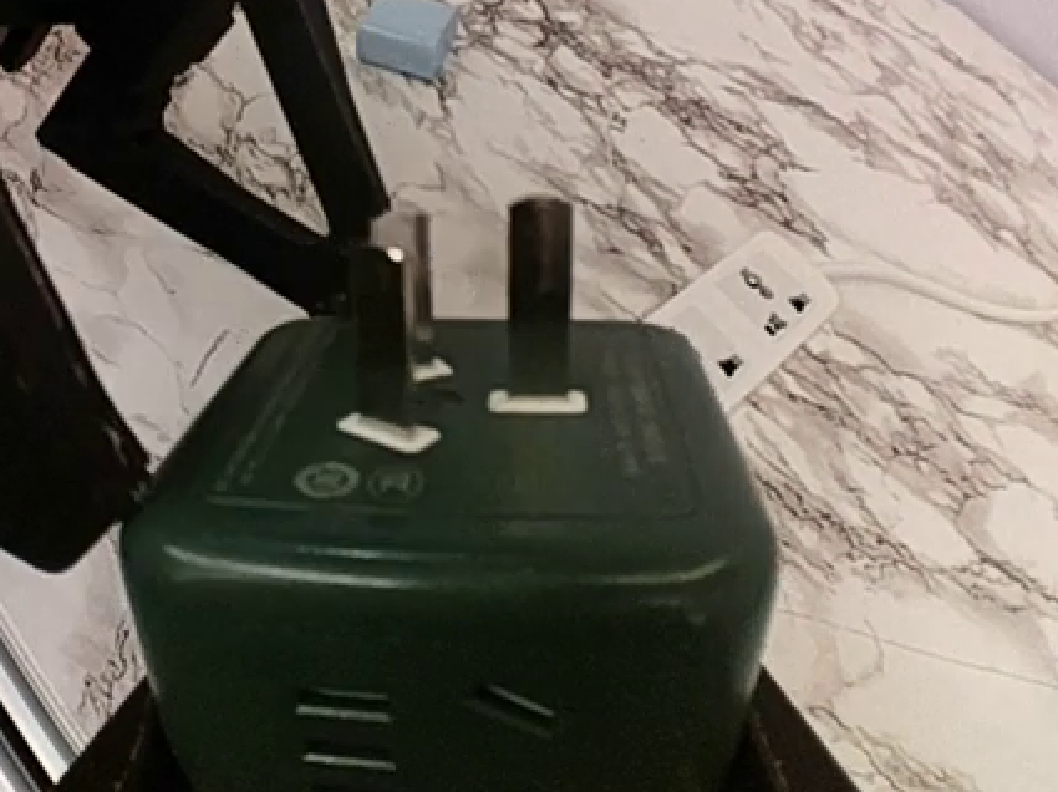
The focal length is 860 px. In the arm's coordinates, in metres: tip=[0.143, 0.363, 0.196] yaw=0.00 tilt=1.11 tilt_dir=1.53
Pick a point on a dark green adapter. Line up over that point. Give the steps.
Dark green adapter: at (449, 566)
Going straight down, the gripper lands at: (425, 711)
Offset right in the picture ≈ -0.001 m
Offset up in the picture ≈ 0.005 m
Picture right, in the arm's axes = (cos(yaw), sin(yaw)) = (cos(0.00), sin(0.00)) = (1.000, 0.000)
Picture up, in the arm's axes = (-sin(yaw), cos(yaw)) = (0.000, 1.000)
Move = offset right * picture right + offset up * picture up = -0.001 * (1.000, 0.000) + 0.005 * (0.000, 1.000) = (-0.001, 0.005) m
New position = tip + move = (0.143, 0.363) + (-0.001, 0.005) = (0.142, 0.368) m
Distance to move = sqrt((-0.001)^2 + 0.005^2) = 0.005 m
Lined up before the move (within 0.02 m)? 0.005 < 0.02, so yes
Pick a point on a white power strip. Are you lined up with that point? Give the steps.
White power strip: at (760, 305)
Going straight down, the gripper lands at: (425, 711)
Offset right in the picture ≈ 0.150 m
Offset up in the picture ≈ 0.175 m
Picture right, in the arm's axes = (cos(yaw), sin(yaw)) = (cos(0.00), sin(0.00)) = (1.000, 0.000)
Picture up, in the arm's axes = (-sin(yaw), cos(yaw)) = (0.000, 1.000)
Move = offset right * picture right + offset up * picture up = 0.150 * (1.000, 0.000) + 0.175 * (0.000, 1.000) = (0.150, 0.175) m
New position = tip + move = (0.143, 0.363) + (0.150, 0.175) = (0.293, 0.538) m
Distance to move = sqrt(0.150^2 + 0.175^2) = 0.230 m
Lined up (within 0.02 m)? 0.230 >= 0.02, so no
